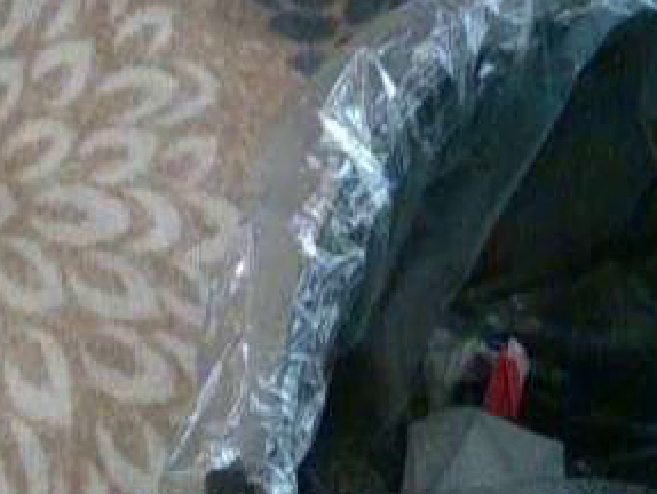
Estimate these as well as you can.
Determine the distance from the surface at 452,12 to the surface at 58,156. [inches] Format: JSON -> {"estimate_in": 15.4}
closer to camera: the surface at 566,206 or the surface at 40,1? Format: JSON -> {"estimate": "surface at 566,206"}
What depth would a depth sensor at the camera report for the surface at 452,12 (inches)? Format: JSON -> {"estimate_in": 7.5}
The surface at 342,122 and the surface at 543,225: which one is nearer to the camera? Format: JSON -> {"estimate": "surface at 342,122"}
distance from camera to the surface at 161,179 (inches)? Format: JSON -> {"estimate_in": 20.9}
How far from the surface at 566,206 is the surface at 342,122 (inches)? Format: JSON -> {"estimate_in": 3.5}
